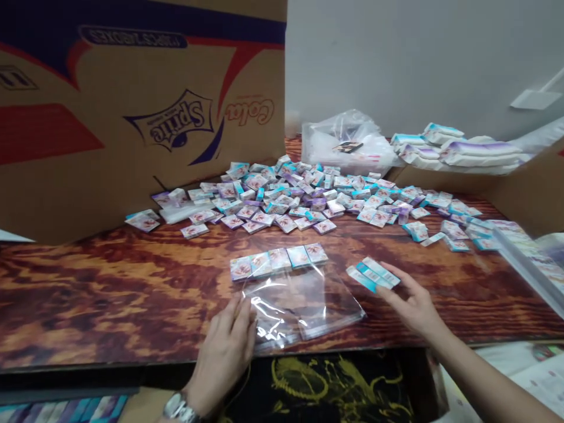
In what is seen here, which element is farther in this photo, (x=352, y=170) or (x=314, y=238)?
(x=352, y=170)

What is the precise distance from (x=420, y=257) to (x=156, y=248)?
0.696m

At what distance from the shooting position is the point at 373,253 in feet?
1.529

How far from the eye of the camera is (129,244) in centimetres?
52.5

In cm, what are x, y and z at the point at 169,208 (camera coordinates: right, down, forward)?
(-31.2, -1.0, 56.6)

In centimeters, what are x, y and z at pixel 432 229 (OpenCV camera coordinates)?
(48.0, 7.4, 52.9)

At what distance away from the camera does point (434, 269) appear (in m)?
0.431

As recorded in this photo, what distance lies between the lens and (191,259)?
18.88 inches

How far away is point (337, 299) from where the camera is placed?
385mm

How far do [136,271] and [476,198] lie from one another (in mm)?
1142

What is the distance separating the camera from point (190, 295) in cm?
41.7

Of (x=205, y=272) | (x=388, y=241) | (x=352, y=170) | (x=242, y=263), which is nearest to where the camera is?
(x=242, y=263)

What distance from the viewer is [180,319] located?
14.97 inches

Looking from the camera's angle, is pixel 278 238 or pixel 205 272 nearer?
pixel 205 272

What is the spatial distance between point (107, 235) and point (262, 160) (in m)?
0.511

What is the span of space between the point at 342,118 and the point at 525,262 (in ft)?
2.875

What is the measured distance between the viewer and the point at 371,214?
53.8 centimetres

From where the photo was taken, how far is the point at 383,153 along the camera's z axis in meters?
0.588

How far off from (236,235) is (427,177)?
29.97 inches

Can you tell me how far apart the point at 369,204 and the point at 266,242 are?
0.355 m

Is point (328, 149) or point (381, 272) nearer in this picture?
point (381, 272)

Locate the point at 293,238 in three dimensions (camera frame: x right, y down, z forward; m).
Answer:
(0.035, 0.099, 0.516)

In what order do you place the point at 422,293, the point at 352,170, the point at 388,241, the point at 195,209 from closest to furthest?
the point at 422,293 < the point at 388,241 < the point at 195,209 < the point at 352,170
